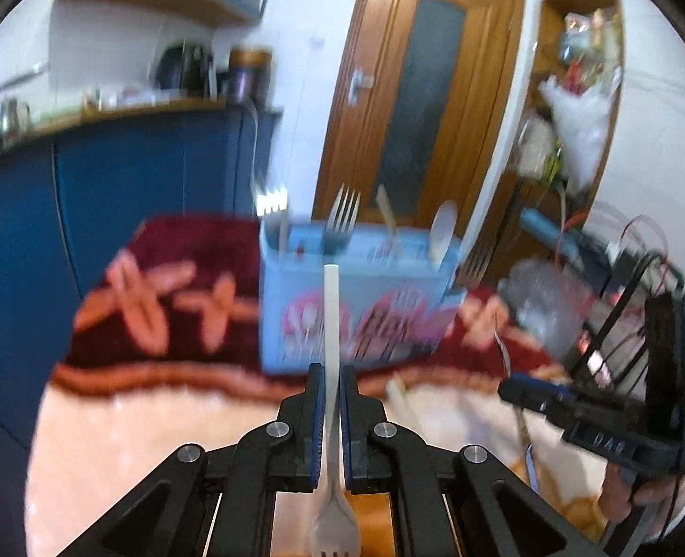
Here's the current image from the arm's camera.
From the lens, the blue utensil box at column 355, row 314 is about 218 millimetres away.
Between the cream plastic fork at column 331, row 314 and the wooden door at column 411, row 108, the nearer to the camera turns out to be the cream plastic fork.
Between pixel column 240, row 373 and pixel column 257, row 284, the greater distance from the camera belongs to pixel column 257, row 284.
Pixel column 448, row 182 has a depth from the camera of 1385 millimetres.
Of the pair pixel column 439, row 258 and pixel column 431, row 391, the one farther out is pixel column 439, row 258.
